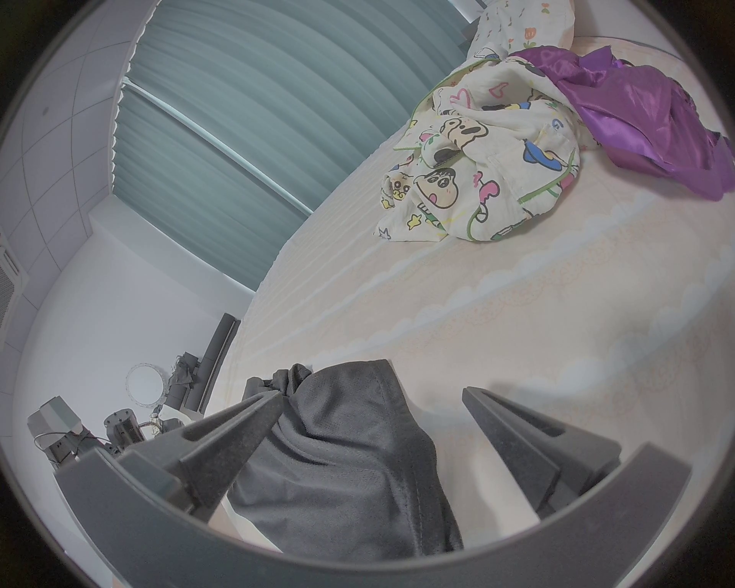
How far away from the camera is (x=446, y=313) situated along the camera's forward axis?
0.15 metres

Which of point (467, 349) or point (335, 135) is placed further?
point (335, 135)

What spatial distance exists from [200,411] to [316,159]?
258.1 cm

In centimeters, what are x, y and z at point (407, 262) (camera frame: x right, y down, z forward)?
(4.5, -3.6, 21.5)

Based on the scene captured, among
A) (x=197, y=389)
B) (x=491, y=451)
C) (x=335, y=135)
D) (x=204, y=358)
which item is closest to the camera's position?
(x=491, y=451)

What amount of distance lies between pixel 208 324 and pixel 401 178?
2.71 meters

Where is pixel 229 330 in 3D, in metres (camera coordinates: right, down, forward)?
(-1.674, 0.439, 2.095)

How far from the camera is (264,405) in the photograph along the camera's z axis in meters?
0.07

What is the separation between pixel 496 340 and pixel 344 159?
153.8 centimetres

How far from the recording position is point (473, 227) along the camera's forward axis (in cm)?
14.4

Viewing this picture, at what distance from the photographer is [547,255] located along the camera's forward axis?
0.338 ft

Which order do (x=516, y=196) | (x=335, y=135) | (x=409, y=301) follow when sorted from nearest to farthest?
(x=516, y=196), (x=409, y=301), (x=335, y=135)

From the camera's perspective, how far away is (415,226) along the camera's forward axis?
8.69 inches

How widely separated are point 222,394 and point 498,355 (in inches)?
34.66

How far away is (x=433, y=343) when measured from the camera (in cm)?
14.2

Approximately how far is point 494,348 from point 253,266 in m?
2.53

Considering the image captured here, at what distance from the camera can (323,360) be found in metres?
0.24

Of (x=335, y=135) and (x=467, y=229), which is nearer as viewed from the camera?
(x=467, y=229)

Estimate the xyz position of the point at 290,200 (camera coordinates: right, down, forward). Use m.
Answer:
(-0.638, -0.789, 1.506)

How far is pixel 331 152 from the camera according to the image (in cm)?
121.5

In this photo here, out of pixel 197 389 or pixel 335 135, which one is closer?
pixel 335 135

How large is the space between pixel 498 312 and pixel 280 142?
1680 millimetres

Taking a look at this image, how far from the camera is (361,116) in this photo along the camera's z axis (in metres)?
1.02
